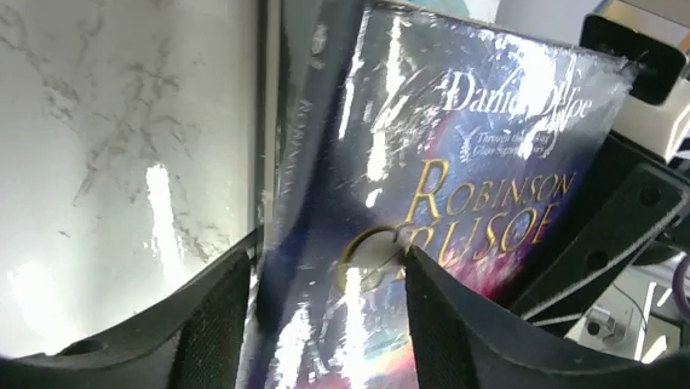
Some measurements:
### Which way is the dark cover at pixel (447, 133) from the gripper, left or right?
right

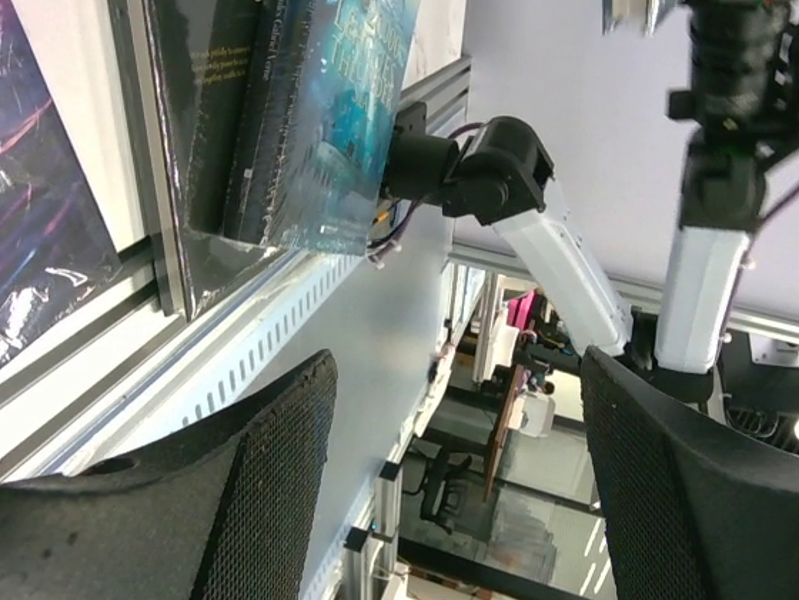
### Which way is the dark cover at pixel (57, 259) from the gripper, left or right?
left

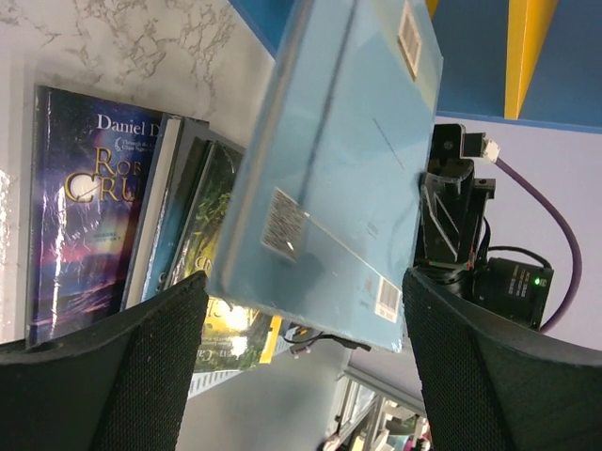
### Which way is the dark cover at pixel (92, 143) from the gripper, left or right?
left

